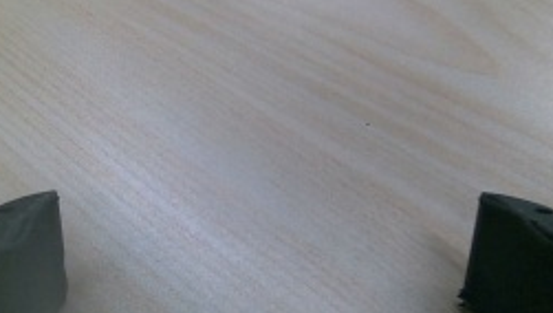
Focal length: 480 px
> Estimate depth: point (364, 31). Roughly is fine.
16 centimetres
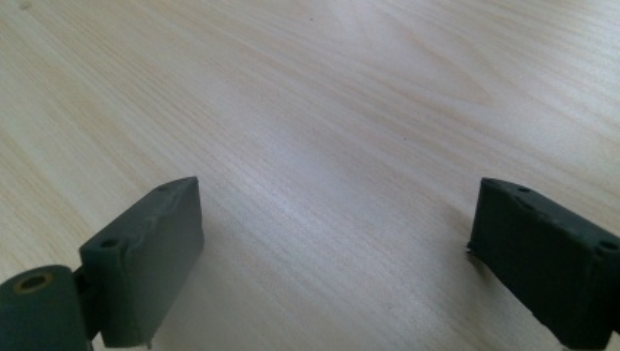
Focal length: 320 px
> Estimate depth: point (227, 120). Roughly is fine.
13 centimetres
